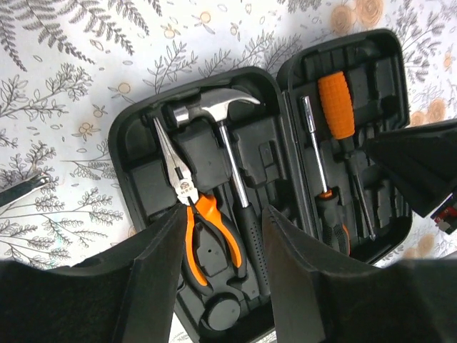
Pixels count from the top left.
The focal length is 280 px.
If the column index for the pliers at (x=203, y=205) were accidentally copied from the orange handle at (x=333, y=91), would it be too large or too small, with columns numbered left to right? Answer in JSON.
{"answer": "too large"}
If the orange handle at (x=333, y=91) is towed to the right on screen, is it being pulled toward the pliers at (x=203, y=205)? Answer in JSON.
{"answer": "no"}
